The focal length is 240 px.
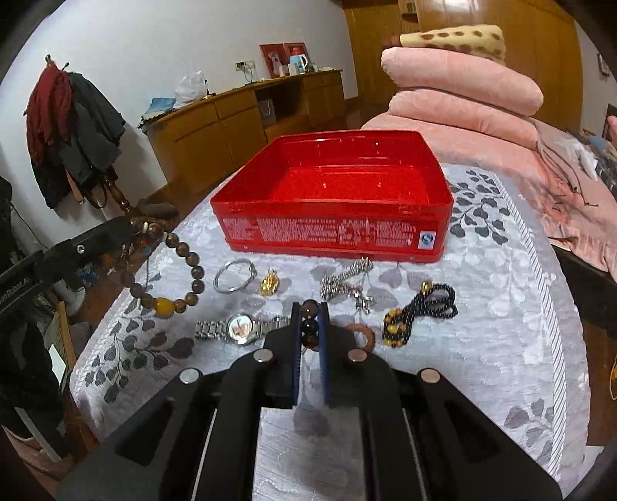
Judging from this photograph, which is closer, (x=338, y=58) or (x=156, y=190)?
(x=156, y=190)

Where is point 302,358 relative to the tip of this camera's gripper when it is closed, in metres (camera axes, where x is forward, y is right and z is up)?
(0.041, -0.006, -0.045)

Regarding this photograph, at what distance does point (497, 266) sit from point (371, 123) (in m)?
0.763

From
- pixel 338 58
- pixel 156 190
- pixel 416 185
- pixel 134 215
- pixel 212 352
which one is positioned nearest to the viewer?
pixel 212 352

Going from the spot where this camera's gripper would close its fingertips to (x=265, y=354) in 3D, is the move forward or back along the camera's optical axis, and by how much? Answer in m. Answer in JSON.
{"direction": "back", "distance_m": 0.051}

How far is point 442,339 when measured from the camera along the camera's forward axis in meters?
0.157

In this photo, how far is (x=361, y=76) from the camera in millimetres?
3012

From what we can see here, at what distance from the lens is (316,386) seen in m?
0.152

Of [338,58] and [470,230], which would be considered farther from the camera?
[338,58]

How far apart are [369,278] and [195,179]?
1.568 m

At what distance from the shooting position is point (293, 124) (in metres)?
1.908

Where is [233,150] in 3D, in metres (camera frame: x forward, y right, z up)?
(1.577, -0.558, 0.759)

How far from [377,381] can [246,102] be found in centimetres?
191.6

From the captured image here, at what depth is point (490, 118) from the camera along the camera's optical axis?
552 millimetres

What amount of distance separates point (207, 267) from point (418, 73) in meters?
0.915

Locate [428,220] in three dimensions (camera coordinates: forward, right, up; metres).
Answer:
(0.182, 0.101, 0.028)

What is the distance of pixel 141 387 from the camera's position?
0.156 m

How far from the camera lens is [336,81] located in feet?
7.137

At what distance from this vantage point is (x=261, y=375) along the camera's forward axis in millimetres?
70

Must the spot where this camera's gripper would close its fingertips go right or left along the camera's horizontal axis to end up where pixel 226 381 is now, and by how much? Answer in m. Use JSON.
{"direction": "left", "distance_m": 0.027}

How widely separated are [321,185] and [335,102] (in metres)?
2.537

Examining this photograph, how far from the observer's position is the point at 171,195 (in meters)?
1.683

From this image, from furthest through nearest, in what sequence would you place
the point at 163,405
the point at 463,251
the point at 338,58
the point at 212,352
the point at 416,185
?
the point at 338,58, the point at 416,185, the point at 463,251, the point at 212,352, the point at 163,405

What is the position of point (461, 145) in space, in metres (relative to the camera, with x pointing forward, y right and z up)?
(0.580, 0.483, 0.342)

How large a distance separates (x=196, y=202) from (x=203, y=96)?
0.792 meters

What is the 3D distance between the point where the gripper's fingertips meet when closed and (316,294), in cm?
8.5

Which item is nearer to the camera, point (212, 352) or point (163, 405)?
point (163, 405)
